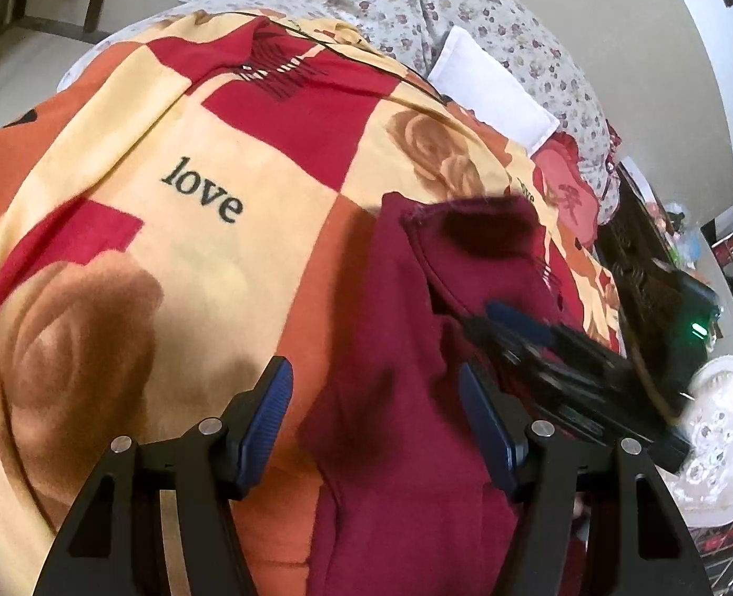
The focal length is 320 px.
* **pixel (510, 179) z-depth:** 48 cm
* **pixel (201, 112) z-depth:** 18 cm
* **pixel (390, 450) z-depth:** 16 cm
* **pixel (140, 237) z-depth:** 13 cm
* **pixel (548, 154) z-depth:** 80 cm
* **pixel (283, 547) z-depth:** 13 cm
